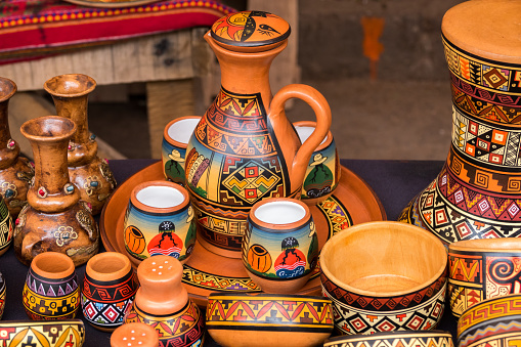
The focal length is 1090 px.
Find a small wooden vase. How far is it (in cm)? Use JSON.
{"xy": [53, 199], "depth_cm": 95.1}
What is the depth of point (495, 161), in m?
0.923
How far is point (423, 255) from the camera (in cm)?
92.7
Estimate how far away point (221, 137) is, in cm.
95.3
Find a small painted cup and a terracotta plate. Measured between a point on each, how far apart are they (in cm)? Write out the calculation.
Small painted cup: pixel (279, 245), depth ~ 90.0 cm
Terracotta plate: pixel (230, 268), depth ~ 98.3 cm
Gap in the image plane ~ 5.0 cm
Depth gap = 98.3 - 90.0 = 8.3 cm
Total distance = sqrt(gap in the image plane**2 + depth gap**2) = sqrt(5.0**2 + 8.3**2) = 9.7 cm
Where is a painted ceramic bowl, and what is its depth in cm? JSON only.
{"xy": [384, 277], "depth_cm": 95.2}
